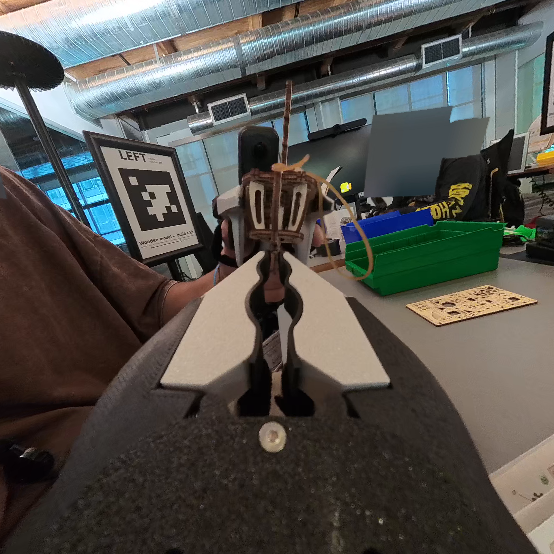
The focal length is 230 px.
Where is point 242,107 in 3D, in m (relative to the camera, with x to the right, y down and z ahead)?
(-0.606, -2.949, 4.050)

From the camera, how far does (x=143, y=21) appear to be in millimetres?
2125

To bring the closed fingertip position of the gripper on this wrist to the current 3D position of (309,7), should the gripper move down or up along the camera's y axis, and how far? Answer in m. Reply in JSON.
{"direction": "up", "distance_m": 3.624}

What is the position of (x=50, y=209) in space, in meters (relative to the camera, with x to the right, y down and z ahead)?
(-0.320, -0.096, 0.329)

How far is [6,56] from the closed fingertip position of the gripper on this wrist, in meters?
1.878

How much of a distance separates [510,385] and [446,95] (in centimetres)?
701.9

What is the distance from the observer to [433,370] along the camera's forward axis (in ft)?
0.977

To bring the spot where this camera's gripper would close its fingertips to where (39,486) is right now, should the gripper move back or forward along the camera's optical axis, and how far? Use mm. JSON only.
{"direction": "forward", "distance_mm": 38}

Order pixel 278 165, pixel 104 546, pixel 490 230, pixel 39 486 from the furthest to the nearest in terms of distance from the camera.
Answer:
1. pixel 490 230
2. pixel 39 486
3. pixel 278 165
4. pixel 104 546

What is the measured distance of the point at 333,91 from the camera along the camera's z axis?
13.722 feet

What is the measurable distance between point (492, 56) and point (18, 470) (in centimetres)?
791.4

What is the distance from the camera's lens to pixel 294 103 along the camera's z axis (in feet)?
13.865

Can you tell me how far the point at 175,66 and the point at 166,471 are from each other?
3935mm

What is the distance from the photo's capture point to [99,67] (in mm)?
3132

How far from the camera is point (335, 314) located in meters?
0.087

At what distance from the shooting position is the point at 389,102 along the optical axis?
4924 millimetres

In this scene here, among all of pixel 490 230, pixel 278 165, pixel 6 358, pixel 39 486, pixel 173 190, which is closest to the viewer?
pixel 278 165

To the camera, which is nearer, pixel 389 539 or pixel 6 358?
pixel 389 539

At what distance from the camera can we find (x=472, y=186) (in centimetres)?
106.7

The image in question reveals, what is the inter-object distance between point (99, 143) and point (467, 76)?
730.1cm

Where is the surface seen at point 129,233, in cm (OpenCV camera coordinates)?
(-35.1, -10.4, 55.3)

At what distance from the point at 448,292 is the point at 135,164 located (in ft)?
2.561

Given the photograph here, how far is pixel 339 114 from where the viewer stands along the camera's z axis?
459.2 centimetres

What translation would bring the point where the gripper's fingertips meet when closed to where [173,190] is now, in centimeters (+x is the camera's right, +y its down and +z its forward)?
(-30.0, -23.7, 52.4)

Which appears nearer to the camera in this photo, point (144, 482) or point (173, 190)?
point (144, 482)

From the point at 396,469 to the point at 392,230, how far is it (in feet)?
3.166

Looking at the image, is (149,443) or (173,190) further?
(173,190)
